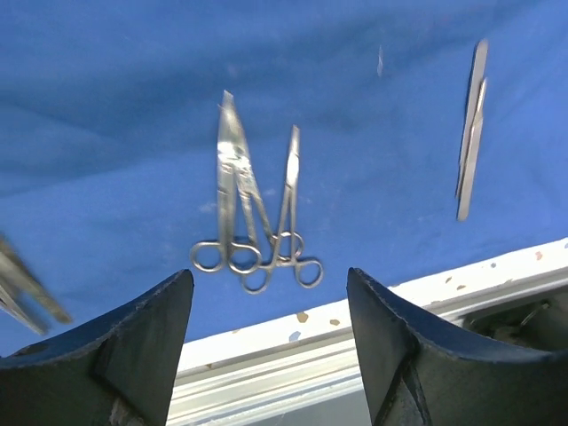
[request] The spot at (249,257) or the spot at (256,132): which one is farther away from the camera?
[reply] the spot at (249,257)
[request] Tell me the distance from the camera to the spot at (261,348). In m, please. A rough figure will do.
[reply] 0.34m
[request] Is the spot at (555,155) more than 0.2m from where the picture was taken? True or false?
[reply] true
